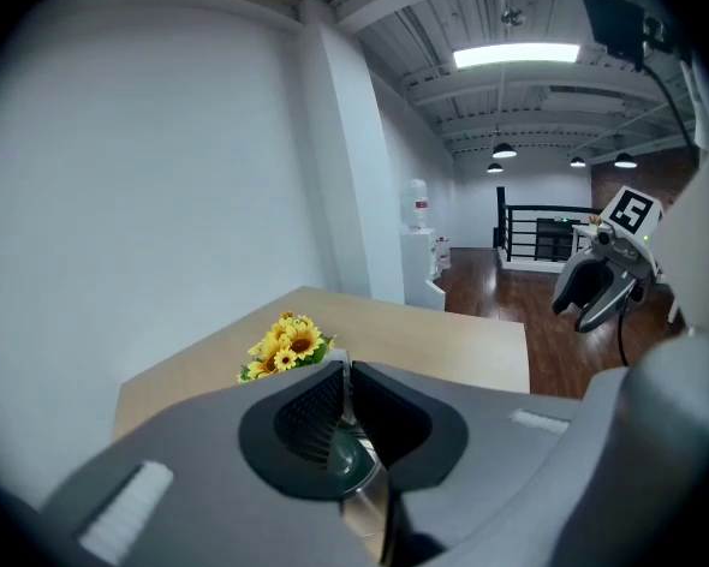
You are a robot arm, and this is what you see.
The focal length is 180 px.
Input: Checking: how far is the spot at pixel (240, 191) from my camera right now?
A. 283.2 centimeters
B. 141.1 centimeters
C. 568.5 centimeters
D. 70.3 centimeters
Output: D. 70.3 centimeters
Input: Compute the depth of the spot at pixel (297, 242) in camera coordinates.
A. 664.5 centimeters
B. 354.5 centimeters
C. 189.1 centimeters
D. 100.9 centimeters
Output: D. 100.9 centimeters
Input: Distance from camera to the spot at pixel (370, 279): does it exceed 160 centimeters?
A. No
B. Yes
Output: A. No
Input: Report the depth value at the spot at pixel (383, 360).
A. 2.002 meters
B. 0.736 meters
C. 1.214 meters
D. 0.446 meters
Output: D. 0.446 meters
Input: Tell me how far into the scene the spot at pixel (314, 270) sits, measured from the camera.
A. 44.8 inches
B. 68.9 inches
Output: A. 44.8 inches
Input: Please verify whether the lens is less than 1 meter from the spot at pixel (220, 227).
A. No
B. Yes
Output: B. Yes
